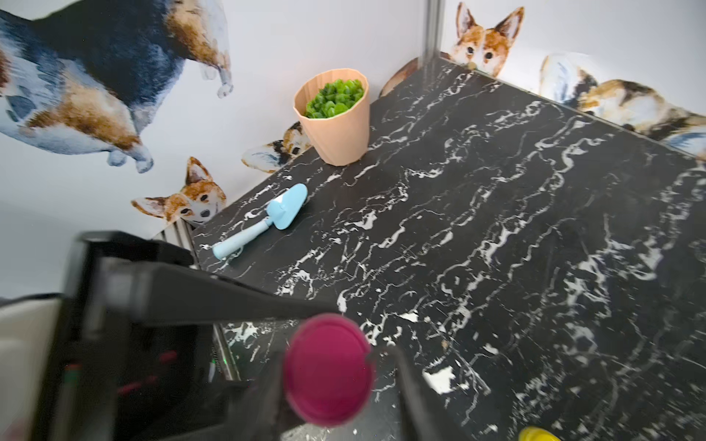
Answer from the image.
What distance is the pink lid at (329, 377) from the robot's fingertips? 0.5 inches
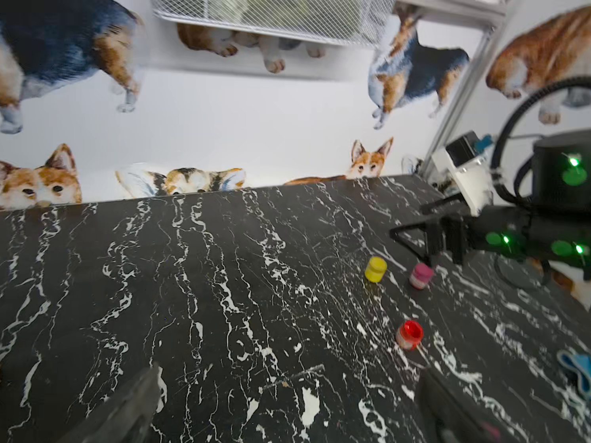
What distance is the small yellow paint jar at (378, 266) from the robot's fingertips? 17.1 inches
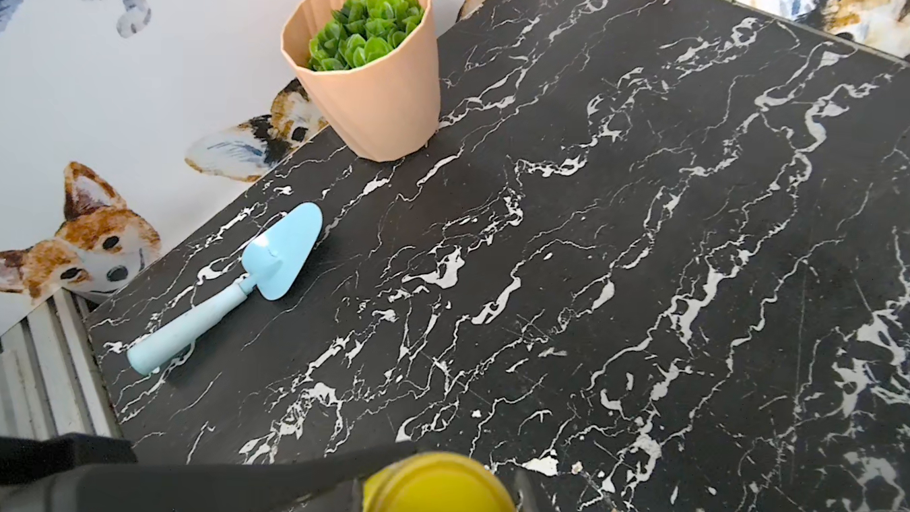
What distance is the green succulent at (376, 20) from the robot's fingertips? 13.5 inches
